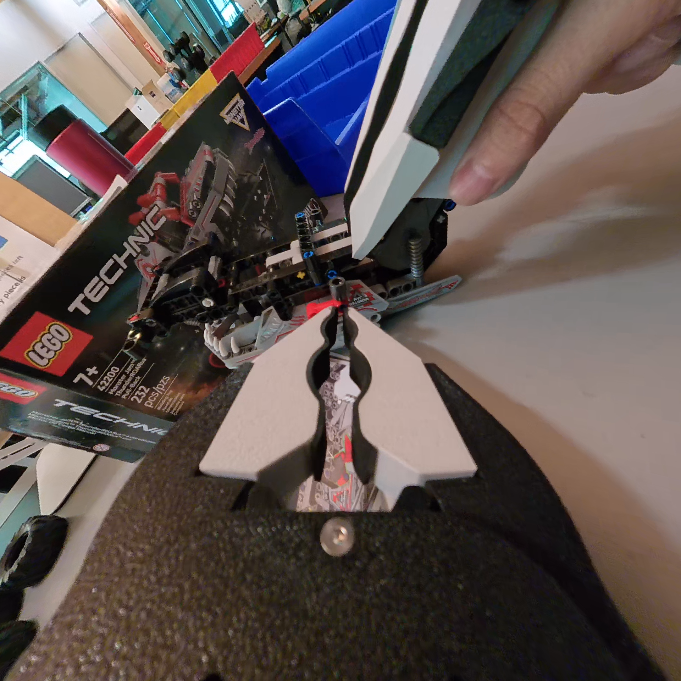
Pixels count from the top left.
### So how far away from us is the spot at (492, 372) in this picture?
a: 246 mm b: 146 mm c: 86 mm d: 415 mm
b

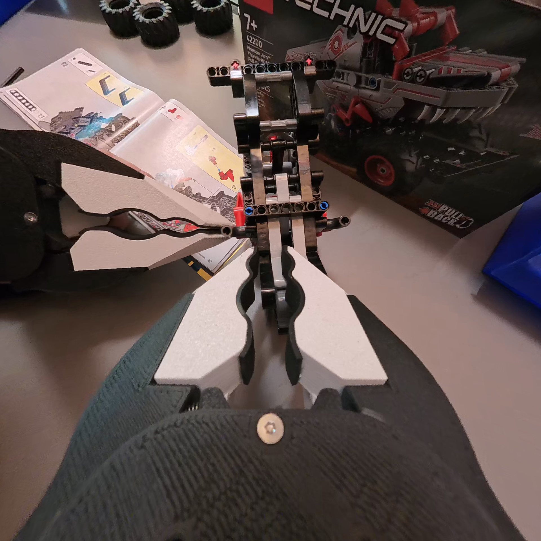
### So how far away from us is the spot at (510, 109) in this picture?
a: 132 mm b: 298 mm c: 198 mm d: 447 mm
a

